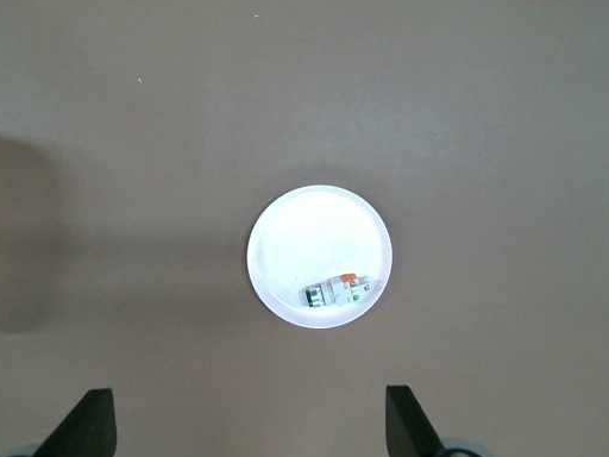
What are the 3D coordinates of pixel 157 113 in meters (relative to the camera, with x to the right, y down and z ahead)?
(-0.188, -0.146, 0.577)

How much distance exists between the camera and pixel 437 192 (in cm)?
60.5

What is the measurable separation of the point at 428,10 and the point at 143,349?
57.4 cm

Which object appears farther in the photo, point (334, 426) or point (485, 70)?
point (334, 426)

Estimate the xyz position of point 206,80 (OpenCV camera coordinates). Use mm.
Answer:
(-124, -187, 575)

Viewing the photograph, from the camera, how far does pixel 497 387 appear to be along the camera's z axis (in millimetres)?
638

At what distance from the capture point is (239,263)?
603 mm

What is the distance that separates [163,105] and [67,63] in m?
0.132

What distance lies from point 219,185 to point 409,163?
24.7 cm

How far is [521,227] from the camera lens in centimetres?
61.6

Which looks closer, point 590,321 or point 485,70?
point 485,70

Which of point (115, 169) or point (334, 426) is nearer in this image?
point (115, 169)

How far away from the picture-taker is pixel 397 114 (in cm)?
59.2

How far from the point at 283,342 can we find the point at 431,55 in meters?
0.416

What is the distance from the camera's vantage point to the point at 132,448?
0.622m

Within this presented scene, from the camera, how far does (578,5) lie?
58.9 centimetres

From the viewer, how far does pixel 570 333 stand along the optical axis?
0.635 meters

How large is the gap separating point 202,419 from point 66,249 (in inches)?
11.59

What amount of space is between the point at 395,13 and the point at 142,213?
1.344 feet

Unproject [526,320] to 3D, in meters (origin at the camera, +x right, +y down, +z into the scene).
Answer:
(0.297, 0.124, 0.630)

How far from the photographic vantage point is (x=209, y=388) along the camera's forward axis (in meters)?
0.618
